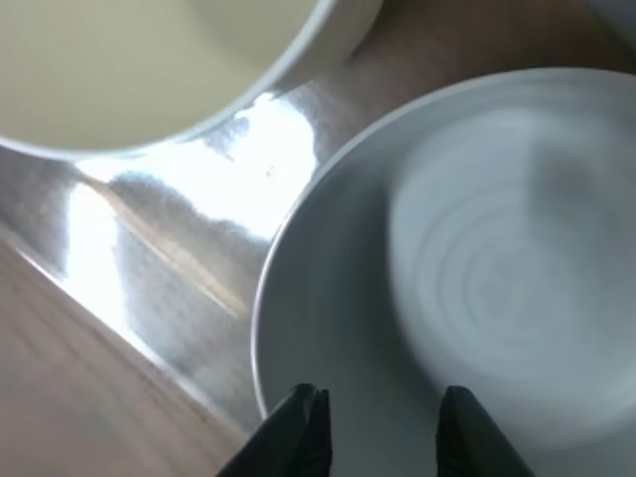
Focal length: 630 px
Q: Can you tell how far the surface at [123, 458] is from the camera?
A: The camera is 21.8 centimeters from the surface at [123, 458].
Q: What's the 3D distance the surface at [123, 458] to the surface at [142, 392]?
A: ~2.7 centimeters
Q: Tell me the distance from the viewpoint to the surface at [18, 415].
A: The surface at [18, 415] sits about 22.3 centimeters away.
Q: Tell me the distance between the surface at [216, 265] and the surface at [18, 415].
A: 9.3 centimeters or so.
